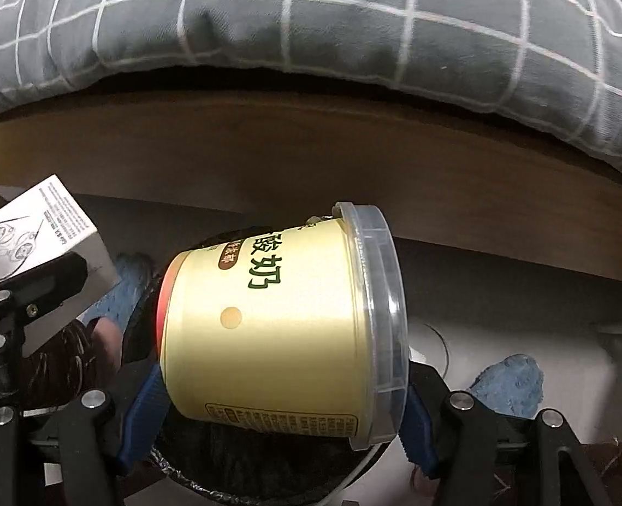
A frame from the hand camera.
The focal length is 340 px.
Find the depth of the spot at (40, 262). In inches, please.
approx. 4.2 in
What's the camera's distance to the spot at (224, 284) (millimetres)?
approx. 91 mm
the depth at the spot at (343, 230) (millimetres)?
approx. 98 mm
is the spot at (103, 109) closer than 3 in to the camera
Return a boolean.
false
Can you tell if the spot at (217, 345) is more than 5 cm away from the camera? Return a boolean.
true
